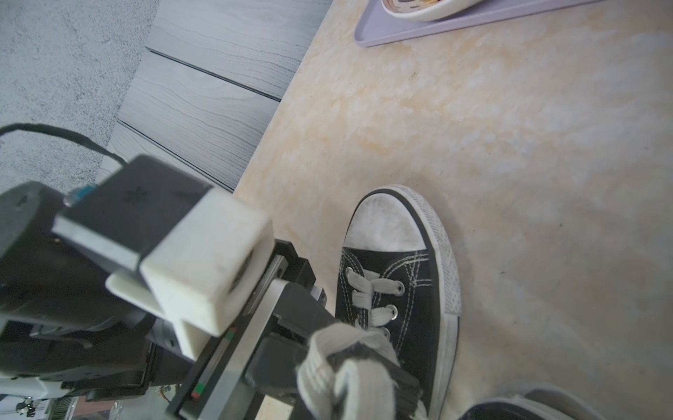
What is the depth value of the shoes located at (418, 291)? I need it in mm. No need to be exact. -> 144 mm
Left of the end effector or right of it, where's the shoes located at (418, 291)? -> right
